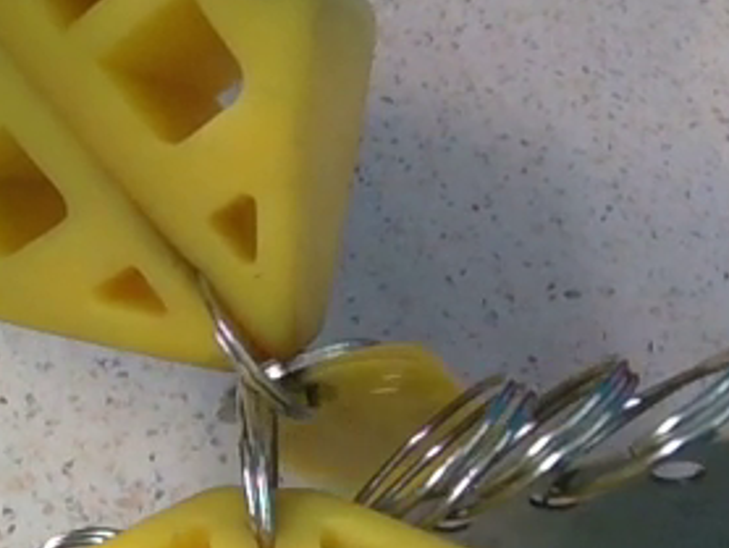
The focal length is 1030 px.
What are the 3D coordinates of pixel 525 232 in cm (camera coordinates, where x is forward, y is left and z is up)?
(33.5, -5.1, 1.4)

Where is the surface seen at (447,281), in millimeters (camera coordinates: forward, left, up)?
(316, -24, -2)

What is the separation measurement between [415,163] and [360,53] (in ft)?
0.811

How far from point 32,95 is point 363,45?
0.106 feet

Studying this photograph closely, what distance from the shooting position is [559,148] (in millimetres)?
362

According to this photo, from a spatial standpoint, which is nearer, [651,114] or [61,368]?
[61,368]

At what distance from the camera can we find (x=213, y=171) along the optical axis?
0.089 meters

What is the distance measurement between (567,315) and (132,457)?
0.443 ft

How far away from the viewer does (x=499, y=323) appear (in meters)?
0.310

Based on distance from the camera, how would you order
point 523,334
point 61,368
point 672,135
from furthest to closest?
point 672,135
point 523,334
point 61,368

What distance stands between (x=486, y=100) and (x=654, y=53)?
0.080 meters

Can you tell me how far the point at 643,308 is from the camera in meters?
0.324

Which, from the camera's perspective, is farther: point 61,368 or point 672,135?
point 672,135

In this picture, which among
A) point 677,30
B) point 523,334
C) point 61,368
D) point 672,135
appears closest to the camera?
point 61,368

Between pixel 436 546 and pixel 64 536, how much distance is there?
0.607 feet

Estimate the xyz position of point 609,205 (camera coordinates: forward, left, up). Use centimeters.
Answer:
(34.8, -8.0, 2.3)

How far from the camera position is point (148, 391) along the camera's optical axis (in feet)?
0.900

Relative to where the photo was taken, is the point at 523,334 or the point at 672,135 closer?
the point at 523,334

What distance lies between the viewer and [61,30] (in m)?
0.084

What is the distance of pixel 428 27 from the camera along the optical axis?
0.392m

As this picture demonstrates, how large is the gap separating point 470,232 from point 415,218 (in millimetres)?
18

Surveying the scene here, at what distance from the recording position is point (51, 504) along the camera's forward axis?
0.822 feet

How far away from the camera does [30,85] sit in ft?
0.281
